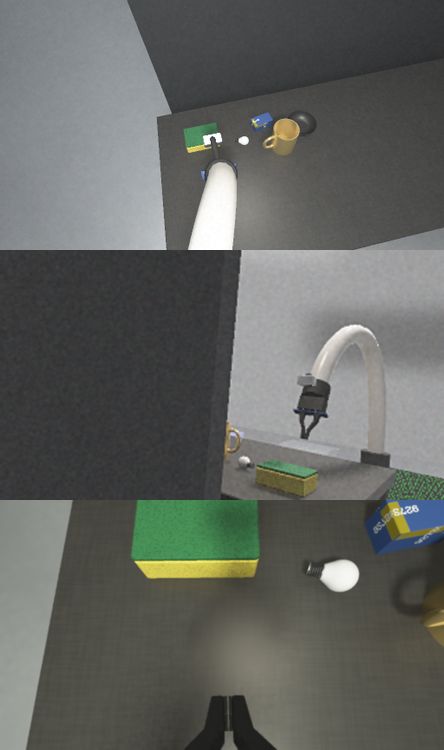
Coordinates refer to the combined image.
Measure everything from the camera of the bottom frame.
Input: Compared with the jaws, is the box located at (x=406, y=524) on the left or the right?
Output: From what I can see, right.
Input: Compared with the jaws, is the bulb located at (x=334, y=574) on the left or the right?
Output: From what I can see, right.
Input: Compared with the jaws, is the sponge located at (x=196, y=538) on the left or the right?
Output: From what I can see, left.
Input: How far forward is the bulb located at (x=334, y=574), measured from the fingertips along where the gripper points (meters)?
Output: Approx. 0.099 meters.
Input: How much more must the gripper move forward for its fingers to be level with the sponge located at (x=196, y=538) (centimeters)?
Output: 10.1 centimeters.
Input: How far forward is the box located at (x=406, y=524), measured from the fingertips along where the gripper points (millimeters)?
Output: The box located at (x=406, y=524): 108 millimeters.
